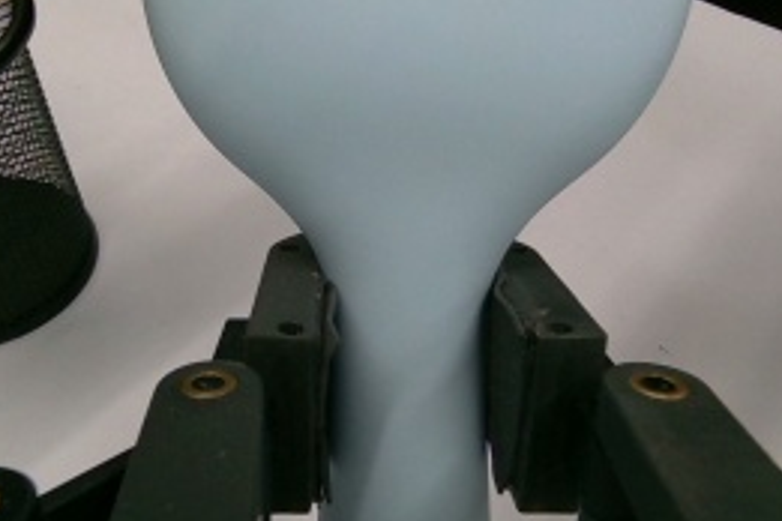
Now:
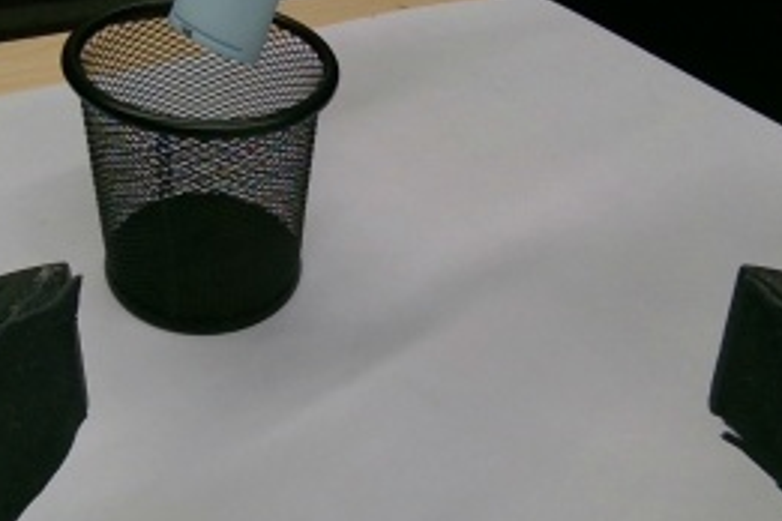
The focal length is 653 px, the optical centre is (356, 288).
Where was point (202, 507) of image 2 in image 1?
out of view
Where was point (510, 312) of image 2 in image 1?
hidden
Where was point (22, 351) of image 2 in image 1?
on the gripper
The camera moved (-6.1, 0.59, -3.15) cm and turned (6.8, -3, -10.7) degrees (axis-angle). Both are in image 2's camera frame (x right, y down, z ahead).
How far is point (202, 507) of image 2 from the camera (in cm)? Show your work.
Match in image 1: out of view, so can't triangulate
Depth by eye: about 21.0 cm
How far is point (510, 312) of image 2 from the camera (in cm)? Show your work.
Match in image 1: hidden, so can't triangulate
Depth by eye: about 29.5 cm
